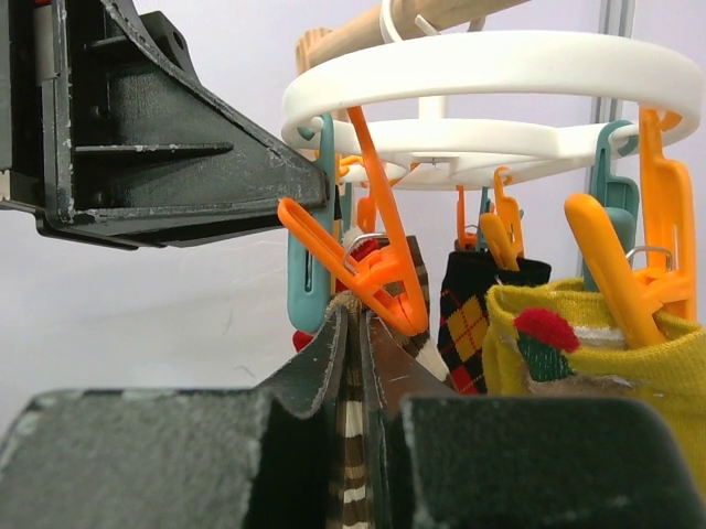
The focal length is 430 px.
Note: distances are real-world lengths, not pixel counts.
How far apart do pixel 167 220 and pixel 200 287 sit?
0.532 metres

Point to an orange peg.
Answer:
[381,259]

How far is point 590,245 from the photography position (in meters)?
0.116

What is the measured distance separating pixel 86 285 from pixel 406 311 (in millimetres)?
622

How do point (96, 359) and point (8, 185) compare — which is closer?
point (8, 185)

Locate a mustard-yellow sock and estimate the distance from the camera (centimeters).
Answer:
(596,342), 13.2 centimeters

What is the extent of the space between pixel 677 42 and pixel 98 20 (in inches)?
26.86

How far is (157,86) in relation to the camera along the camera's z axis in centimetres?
15.0

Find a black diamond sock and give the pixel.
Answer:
(474, 303)

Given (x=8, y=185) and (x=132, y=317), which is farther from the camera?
(x=132, y=317)

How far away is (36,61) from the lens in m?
0.143

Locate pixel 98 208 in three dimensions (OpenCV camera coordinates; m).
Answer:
(-0.086, -0.020, 0.142)

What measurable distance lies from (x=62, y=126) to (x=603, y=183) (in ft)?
0.630

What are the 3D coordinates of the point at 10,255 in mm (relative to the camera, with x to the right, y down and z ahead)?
(-474, -18, 581)

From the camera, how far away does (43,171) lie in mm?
139

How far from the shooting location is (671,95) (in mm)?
108

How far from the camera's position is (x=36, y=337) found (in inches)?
24.66

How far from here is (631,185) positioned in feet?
0.524

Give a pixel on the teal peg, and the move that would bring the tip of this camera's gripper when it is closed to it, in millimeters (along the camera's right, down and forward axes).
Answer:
(307,276), offset (-16, -14, -1)

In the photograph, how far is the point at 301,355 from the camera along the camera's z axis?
0.100 meters
